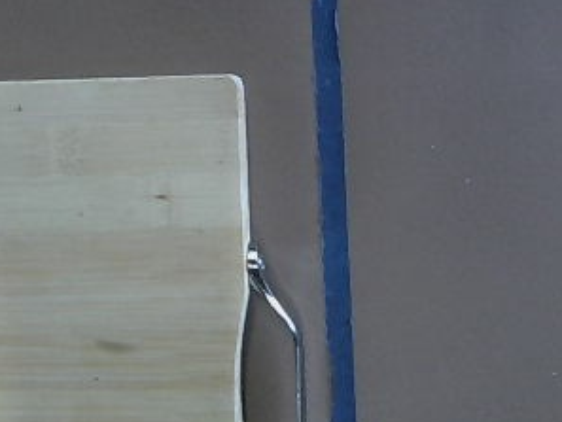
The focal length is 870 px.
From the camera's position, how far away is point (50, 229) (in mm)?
327

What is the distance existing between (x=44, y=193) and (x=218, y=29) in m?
0.09

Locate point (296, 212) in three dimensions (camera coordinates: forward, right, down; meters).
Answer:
(0.331, 0.006, 0.001)

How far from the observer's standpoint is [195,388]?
331 mm

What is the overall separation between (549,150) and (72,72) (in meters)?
0.18

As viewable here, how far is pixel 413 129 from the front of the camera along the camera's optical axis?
0.32 m

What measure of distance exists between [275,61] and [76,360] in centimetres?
13.4

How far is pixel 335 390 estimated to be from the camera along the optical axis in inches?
13.37

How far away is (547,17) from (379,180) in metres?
0.09

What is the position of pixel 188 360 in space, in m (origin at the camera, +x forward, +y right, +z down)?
(0.330, -0.034, 0.055)

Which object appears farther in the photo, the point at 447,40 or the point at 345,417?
the point at 345,417

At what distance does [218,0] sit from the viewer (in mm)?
322

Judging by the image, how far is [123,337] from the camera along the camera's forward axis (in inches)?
13.00

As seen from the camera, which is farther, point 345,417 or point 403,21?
point 345,417

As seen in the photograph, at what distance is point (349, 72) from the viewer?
1.055 feet

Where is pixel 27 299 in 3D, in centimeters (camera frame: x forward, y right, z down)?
(33.1, -9.4, 3.3)

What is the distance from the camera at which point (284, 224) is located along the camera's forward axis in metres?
0.33

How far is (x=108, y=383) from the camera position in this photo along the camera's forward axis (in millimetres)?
333

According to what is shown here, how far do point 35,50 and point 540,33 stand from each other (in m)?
0.19

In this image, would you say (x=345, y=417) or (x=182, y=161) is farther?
(x=345, y=417)

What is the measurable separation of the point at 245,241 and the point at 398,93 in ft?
0.26
